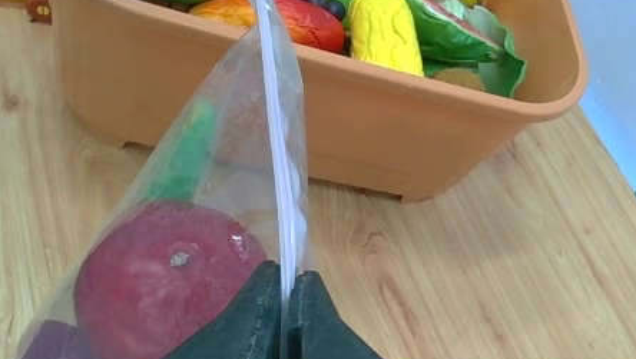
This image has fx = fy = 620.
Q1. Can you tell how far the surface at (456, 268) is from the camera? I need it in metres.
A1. 0.527 m

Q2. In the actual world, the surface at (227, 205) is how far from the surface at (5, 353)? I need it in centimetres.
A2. 24.6 cm

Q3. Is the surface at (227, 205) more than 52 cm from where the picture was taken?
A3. no

